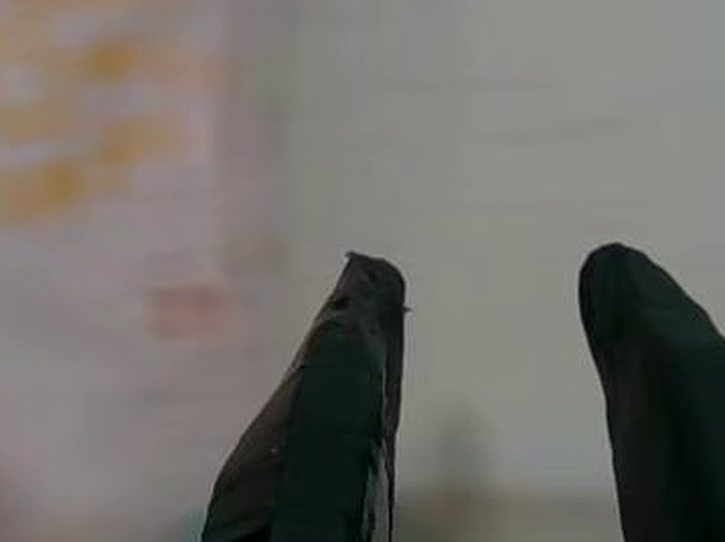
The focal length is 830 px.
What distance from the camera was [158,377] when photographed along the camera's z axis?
227mm

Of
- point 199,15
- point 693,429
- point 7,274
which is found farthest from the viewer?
point 199,15

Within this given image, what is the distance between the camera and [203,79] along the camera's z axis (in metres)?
0.256

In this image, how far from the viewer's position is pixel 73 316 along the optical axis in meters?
0.220

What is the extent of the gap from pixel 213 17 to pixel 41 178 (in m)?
0.080

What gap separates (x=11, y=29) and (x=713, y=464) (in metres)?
0.222

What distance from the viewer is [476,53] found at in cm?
31.9

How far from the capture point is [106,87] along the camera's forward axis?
0.779ft

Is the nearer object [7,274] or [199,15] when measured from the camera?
[7,274]

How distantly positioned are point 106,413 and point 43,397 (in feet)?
0.052

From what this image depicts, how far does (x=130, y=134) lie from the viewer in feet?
0.785

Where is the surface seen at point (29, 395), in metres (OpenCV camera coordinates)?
(-0.083, 0.031, 0.212)

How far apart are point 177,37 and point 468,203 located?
4.51 inches

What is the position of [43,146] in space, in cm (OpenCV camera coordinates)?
(-8.7, -3.4, 22.6)

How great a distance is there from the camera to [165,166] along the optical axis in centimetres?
24.3

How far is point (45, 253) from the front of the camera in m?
0.220

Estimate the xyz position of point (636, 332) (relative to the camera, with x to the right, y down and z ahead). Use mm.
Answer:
(29, 7, 86)

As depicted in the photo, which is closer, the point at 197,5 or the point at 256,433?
the point at 256,433

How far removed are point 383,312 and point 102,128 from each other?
0.536 ft

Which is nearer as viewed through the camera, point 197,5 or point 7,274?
point 7,274

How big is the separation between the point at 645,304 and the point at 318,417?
0.038 metres

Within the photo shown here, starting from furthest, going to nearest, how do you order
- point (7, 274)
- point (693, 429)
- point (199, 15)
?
point (199, 15)
point (7, 274)
point (693, 429)

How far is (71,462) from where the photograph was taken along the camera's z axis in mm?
213
